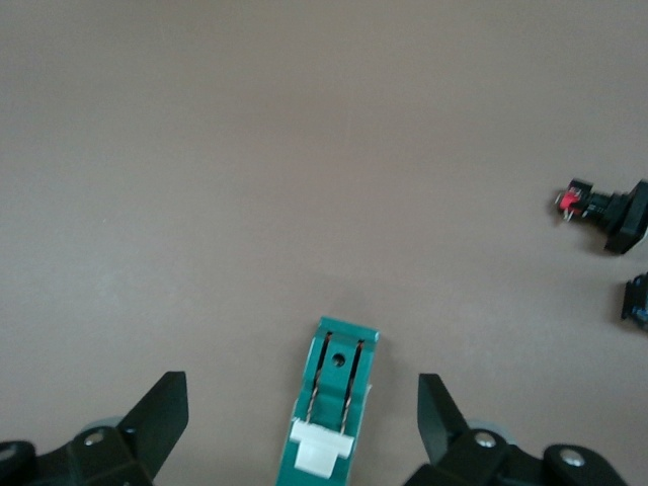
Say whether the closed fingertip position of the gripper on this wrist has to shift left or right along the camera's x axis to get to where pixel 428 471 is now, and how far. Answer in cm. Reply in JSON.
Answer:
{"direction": "right", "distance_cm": 3.3}

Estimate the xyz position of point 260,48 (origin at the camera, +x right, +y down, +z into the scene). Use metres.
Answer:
(-0.071, -0.212, 0.414)

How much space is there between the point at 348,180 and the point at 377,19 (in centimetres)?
20.0

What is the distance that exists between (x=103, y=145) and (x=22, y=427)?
25.2cm

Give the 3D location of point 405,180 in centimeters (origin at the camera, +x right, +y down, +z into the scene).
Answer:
(6.9, -5.9, 34.6)

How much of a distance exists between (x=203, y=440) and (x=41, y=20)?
498 millimetres

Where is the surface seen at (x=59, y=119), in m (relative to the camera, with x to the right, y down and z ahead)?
(-0.273, -0.130, 0.396)

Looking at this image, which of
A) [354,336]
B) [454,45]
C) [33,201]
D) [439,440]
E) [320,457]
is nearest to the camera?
[439,440]

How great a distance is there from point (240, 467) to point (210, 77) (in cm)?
36.0

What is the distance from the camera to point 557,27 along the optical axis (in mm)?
399

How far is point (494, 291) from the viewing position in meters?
0.306

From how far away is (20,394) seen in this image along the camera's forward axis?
0.300m

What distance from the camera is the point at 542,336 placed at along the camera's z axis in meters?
0.292

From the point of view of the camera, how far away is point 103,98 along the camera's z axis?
1.321 feet

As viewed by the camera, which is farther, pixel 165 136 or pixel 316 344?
pixel 165 136

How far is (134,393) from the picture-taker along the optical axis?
0.967 ft

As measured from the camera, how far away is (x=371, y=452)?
10.68 inches

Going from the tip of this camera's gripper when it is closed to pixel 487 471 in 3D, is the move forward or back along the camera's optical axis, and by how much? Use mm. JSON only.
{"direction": "back", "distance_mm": 72}

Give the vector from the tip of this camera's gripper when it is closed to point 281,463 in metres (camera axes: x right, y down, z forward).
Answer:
(-0.018, 0.072, 0.079)

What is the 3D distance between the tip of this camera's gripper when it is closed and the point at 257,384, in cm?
14.0

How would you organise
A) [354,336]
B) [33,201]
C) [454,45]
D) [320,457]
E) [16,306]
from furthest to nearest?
[454,45] > [33,201] > [16,306] > [354,336] > [320,457]

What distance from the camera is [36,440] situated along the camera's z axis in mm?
287

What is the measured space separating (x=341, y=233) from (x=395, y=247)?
0.152 feet

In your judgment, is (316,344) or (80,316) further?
(80,316)

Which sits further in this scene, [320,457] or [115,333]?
[115,333]

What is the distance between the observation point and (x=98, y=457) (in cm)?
9.9

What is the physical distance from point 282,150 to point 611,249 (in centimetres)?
28.8
